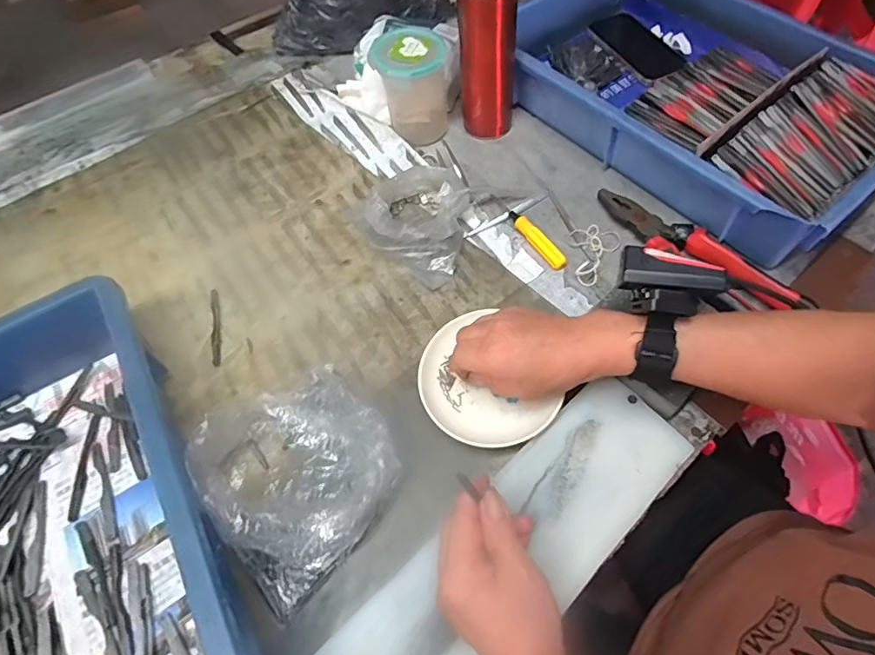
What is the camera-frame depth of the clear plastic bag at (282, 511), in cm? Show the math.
Edge pixels: (201, 421), (318, 588)
True size across the line of sight ≈ 14.9 cm
Apparent size = √((318 − 201)² + (588 − 421)²) = 204 px
Focal length ≈ 490 px
Depth = focal length × true size / apparent size = 490 × 14.9 / 204 = 35.8 cm
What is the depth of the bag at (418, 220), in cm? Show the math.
Edge pixels: (371, 189), (455, 270)
True size across the line of sight ≈ 11.9 cm
Apparent size = √((455 − 371)² + (270 − 189)²) = 117 px
Depth = focal length × true size / apparent size = 490 × 11.9 / 117 = 49.8 cm
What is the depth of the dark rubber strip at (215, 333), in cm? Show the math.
Edge pixels: (214, 289), (217, 367)
True size across the line of sight ≈ 7.2 cm
Apparent size = √((217 − 214)² + (367 − 289)²) = 78 px
Depth = focal length × true size / apparent size = 490 × 7.2 / 78 = 45.2 cm
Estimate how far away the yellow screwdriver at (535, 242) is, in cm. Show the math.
Edge pixels: (511, 211), (564, 267)
True size across the line of sight ≈ 7.9 cm
Apparent size = √((564 − 511)² + (267 − 211)²) = 77 px
Depth = focal length × true size / apparent size = 490 × 7.9 / 77 = 50.3 cm
